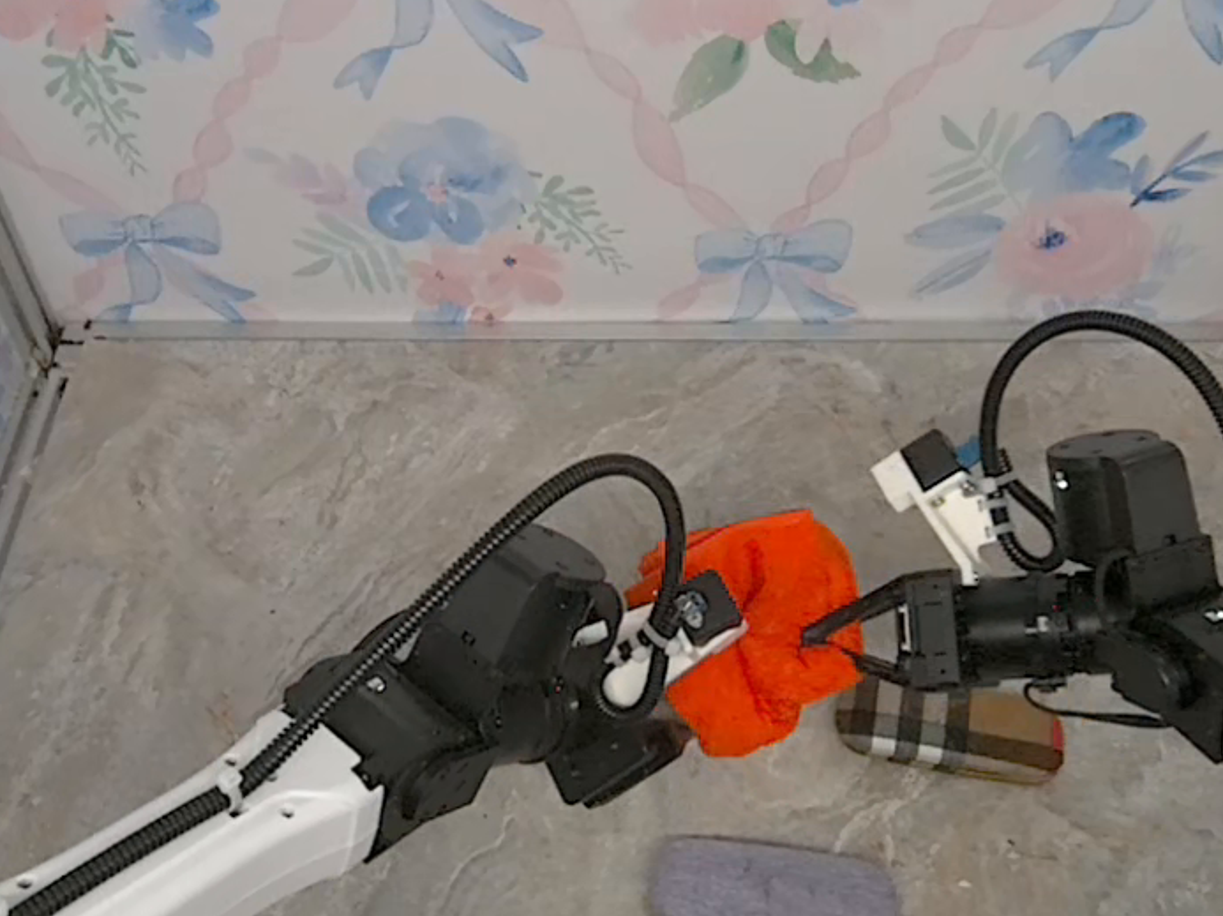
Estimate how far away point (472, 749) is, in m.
0.598
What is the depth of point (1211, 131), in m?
1.108
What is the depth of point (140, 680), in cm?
100.6
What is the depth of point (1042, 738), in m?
0.938
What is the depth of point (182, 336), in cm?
123.4
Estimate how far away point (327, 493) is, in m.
1.113
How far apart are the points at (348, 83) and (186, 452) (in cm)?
34.4
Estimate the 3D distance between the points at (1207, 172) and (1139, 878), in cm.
60.4
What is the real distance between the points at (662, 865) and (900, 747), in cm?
19.1
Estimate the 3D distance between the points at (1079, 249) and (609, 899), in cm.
72.7
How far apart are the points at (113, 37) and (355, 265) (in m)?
0.281
